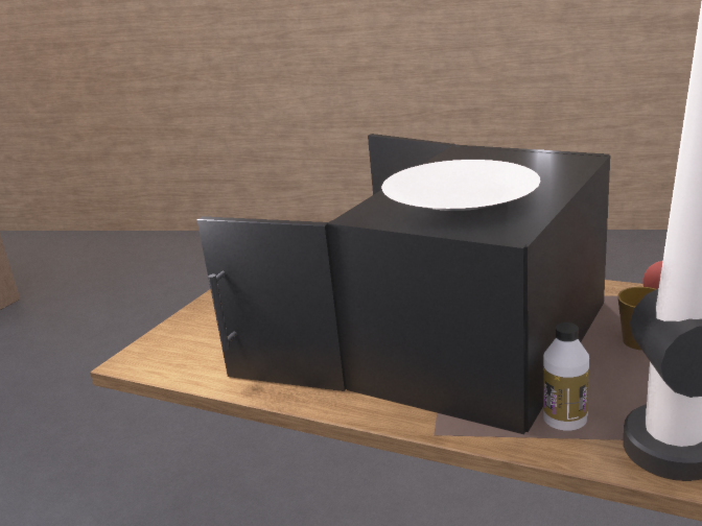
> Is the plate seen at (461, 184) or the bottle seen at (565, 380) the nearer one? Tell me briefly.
The bottle, by the look of it.
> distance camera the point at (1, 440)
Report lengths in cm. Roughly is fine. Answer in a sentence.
I'd estimate 256 centimeters.
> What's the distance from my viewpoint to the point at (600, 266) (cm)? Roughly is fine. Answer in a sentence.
Its depth is about 126 centimeters.
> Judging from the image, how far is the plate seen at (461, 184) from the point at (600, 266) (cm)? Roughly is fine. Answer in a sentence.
I'd say 32 centimeters.
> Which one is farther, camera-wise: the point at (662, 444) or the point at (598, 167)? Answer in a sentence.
The point at (598, 167) is farther.
